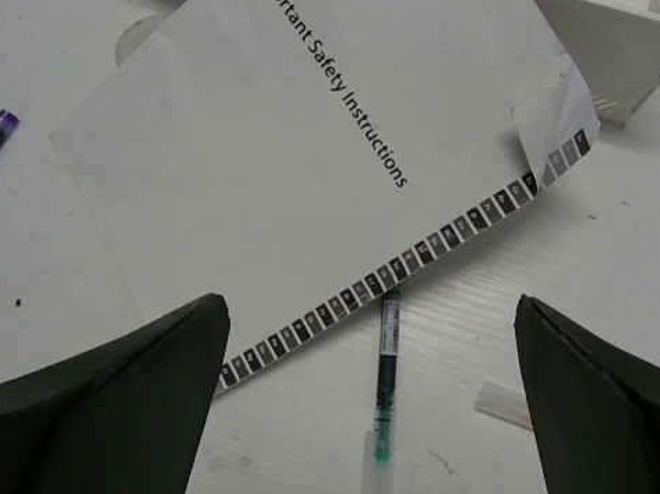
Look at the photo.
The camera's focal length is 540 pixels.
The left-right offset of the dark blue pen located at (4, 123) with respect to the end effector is 0.232 metres to the left.
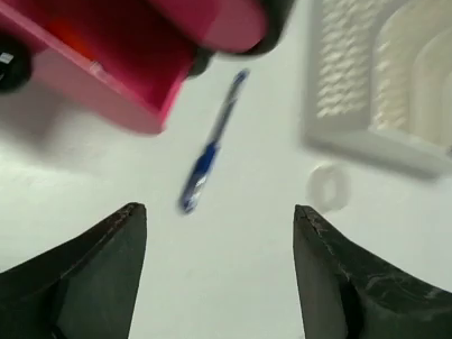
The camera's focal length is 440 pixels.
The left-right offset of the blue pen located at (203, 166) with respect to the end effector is 0.023 metres to the left.
